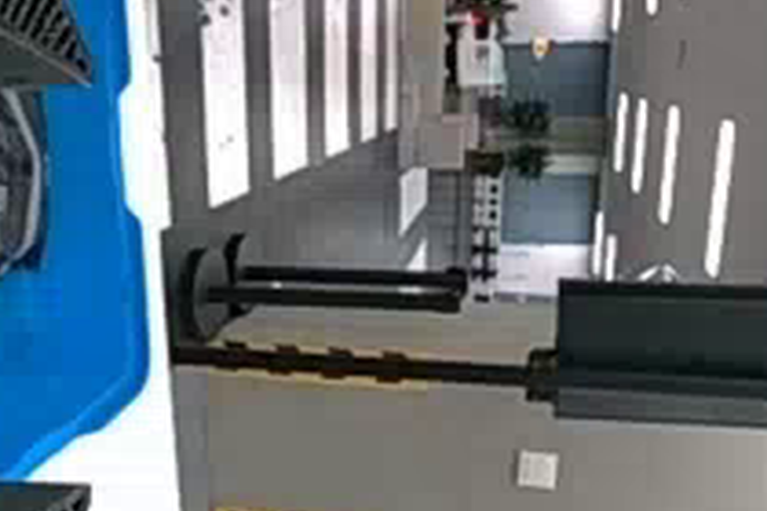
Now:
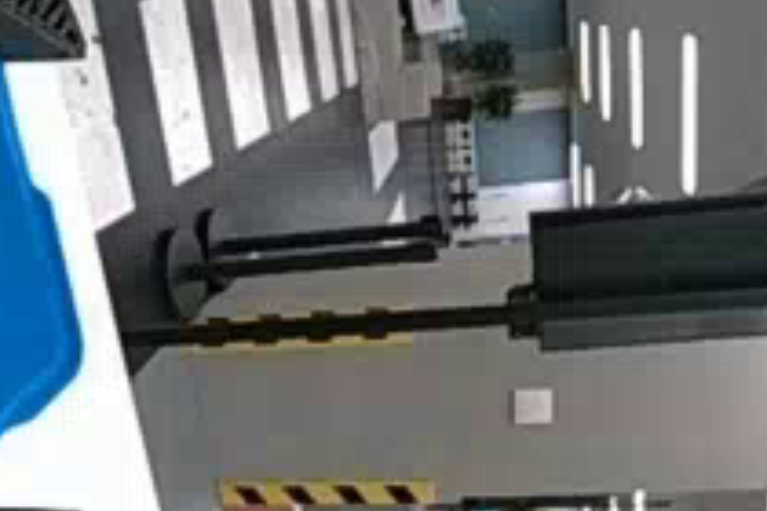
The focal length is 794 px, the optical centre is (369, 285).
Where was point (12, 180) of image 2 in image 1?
[111, 199]
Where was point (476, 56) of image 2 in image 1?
[514, 114]
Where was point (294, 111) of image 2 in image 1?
[332, 147]
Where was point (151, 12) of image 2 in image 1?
[211, 38]
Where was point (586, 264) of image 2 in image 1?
[610, 336]
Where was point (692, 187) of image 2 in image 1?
[715, 270]
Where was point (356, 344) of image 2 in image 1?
[368, 386]
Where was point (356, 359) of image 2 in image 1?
[367, 400]
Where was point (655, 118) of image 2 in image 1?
[685, 196]
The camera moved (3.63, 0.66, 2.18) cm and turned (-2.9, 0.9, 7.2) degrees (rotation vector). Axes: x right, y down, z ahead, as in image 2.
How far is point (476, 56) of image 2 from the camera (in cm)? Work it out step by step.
Match in image 1: (514, 114)
Lens distortion: small
Without the rotation = (514, 114) rotated by (2.9, -0.9, -7.2) degrees = (478, 56)
Shift in x = 478 - 476 = 2 px, too small to triangulate
Depth by eye ≈ 1112.8 cm
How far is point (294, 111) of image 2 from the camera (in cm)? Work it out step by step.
Match in image 1: (332, 147)
Lens distortion: small
Without the rotation = (332, 147) rotated by (2.9, -0.9, -7.2) degrees = (299, 112)
Shift in x = 299 - 294 = 5 px, too small to triangulate
Depth by eye ≈ 435.9 cm
